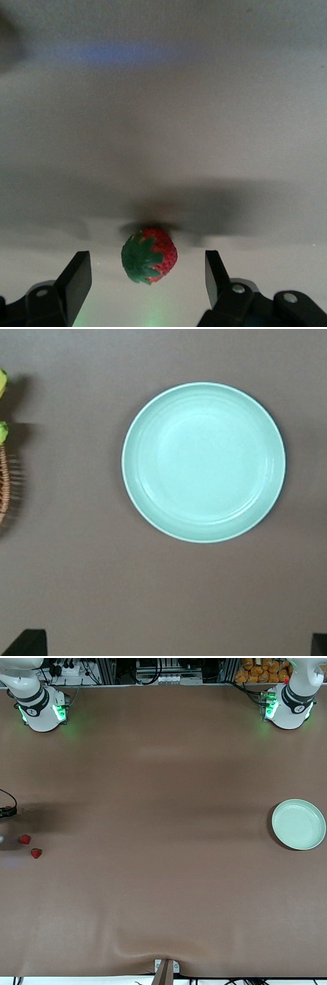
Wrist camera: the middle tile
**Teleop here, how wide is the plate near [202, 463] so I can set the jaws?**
20 cm

